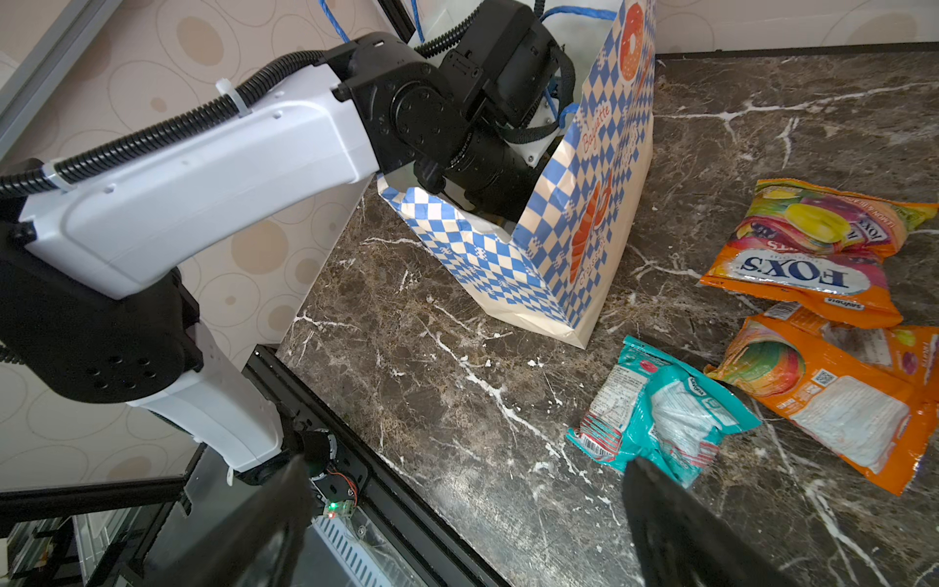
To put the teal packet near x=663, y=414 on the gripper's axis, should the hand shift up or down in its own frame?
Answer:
down
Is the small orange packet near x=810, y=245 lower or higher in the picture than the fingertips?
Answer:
higher
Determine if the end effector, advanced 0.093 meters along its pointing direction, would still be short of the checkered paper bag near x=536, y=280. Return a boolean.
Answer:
true
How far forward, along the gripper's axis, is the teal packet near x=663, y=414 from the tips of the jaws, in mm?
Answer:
182 millimeters
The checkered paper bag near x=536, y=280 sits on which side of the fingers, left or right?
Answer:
right
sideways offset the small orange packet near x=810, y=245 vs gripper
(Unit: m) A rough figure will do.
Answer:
right: 0.34 meters
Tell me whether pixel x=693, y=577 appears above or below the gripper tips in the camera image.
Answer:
below
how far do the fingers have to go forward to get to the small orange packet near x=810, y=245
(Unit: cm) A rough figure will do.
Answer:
25 centimeters
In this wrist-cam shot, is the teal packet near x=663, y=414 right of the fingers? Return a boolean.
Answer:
true
